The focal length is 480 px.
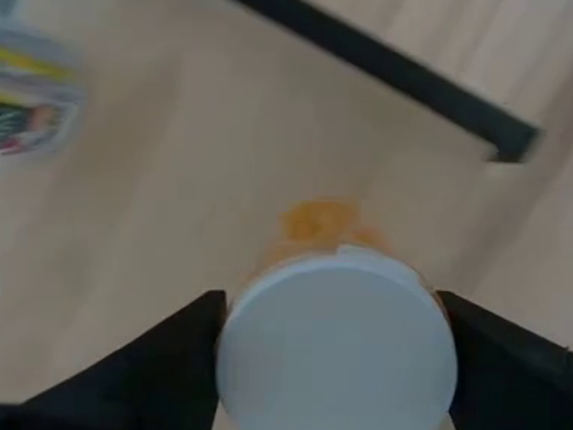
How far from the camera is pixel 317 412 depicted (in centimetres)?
8.7

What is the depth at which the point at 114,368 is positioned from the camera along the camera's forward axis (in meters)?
0.068

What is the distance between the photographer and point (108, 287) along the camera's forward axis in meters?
0.204

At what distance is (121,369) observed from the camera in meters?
0.067

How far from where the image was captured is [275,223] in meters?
0.191

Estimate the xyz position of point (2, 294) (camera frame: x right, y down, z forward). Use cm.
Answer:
(-12.6, 3.5, 21.2)

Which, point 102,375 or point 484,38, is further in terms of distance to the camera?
point 484,38

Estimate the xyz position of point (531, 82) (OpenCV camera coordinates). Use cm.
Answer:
(15.7, -8.4, 31.0)

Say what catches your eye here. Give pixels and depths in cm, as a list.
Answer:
- white cap (336, 360): 8.5 cm

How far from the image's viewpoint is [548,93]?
0.309m

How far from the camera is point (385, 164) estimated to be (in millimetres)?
183

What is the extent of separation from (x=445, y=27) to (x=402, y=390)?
28.7 cm

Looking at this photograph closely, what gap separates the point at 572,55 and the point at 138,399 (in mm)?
339

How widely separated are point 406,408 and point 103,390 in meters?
0.053

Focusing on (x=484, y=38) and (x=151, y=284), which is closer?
(x=151, y=284)

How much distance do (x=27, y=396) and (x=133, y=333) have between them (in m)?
0.062

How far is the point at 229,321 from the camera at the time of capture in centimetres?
8.7

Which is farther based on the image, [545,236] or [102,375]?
[545,236]
